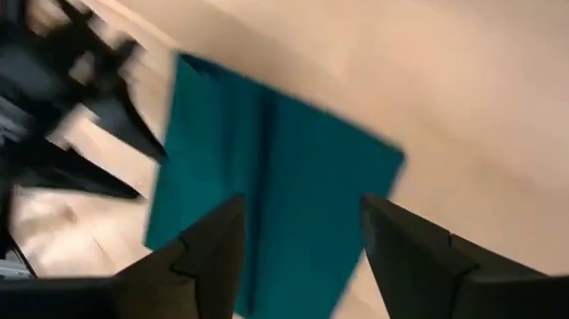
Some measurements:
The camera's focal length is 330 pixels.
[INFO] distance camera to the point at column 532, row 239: 0.199 m
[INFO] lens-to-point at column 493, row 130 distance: 0.200 m
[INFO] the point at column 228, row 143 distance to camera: 0.312 m
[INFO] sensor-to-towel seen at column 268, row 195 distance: 0.297 m
